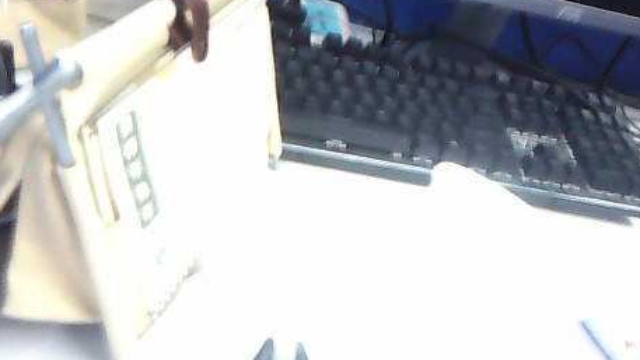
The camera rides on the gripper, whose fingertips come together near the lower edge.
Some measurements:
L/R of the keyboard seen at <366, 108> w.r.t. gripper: right
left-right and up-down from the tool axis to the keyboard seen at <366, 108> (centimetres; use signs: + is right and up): [2, -17]
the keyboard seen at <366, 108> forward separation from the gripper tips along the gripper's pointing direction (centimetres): 37
